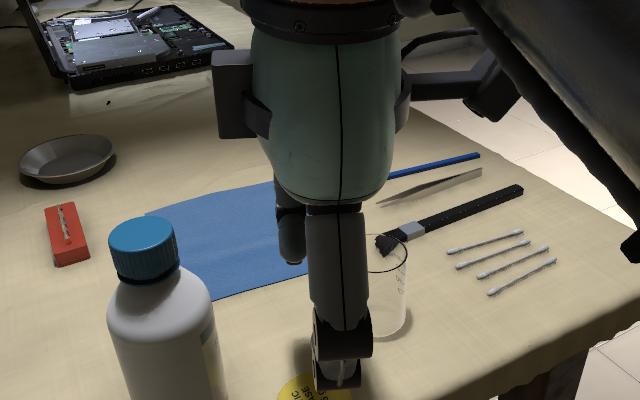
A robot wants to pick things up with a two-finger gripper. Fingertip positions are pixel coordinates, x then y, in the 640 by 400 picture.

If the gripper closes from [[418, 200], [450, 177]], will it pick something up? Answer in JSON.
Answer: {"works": false, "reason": "slips"}

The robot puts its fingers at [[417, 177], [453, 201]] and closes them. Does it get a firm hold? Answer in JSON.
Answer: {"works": true}

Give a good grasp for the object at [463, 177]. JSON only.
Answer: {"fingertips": [[420, 182], [443, 197]]}

